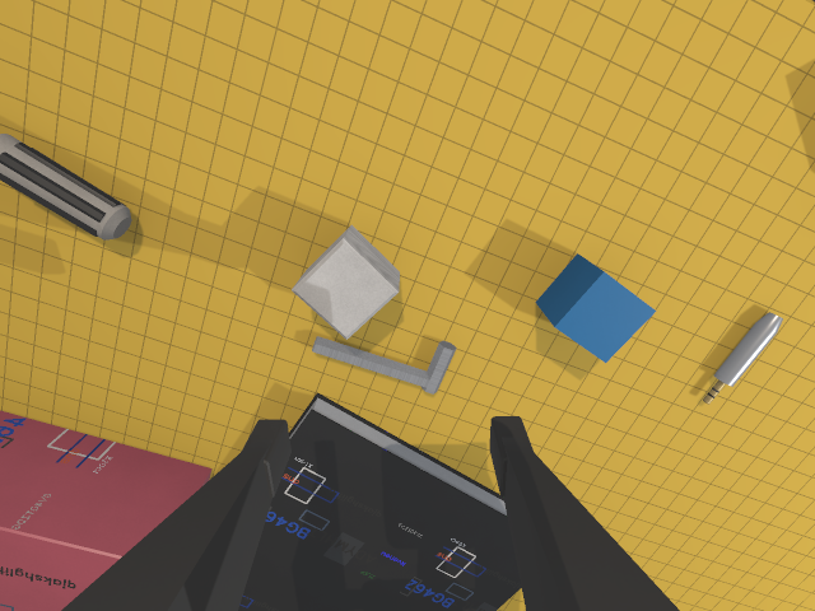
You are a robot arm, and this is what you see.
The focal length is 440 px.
**How much reach is still needed along the approach axis to get level with the book at pixel x=377, y=527? Answer in a sentence.**
The axial distance from the jaws to the book at pixel x=377, y=527 is 6.2 cm.

**How far must the arm move sideways so the gripper is aligned with the spot at x=492, y=138? Answer in a sentence.**
Relative to the jaws, the side-to-side position of the spot at x=492, y=138 is 4.0 cm right.

**how much further forward from the jaw tips to the spot at x=368, y=511
Answer in a sentence.**
Moving straight along its axis, the tool tip reaches the level of the spot at x=368, y=511 after 6.2 cm.

**What's the forward offset of the hex key at pixel x=390, y=365 from the fingertips along the tool axis? Answer in a sentence.**
The forward distance from the fingertips along the gripper's axis to the hex key at pixel x=390, y=365 is 7.2 cm.

**What's the left-right and up-down distance between where the gripper is pointing and the book at pixel x=377, y=527? Answer in a sentence.**
The in-plane displacement between the gripper axis and the book at pixel x=377, y=527 amounts to 1.1 cm left and 11.1 cm down.

**Which direction along each gripper axis, and how far, to get the fingertips on the box at pixel x=75, y=508? Answer in a sentence.**
Using the gripper's own axes, the move from the fingertips to the box at pixel x=75, y=508 is 14.6 cm left, 6.8 cm down and 3.2 cm forward.

